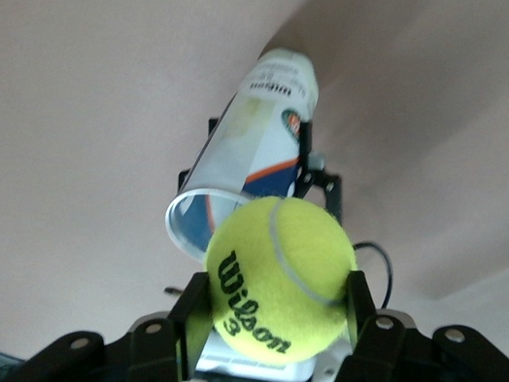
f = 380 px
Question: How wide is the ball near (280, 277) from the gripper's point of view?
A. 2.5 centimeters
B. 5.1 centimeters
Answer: B.

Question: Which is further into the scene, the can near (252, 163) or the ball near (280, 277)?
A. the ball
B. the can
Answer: B.

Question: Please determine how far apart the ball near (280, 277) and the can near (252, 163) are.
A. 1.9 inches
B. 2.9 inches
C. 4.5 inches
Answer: C.

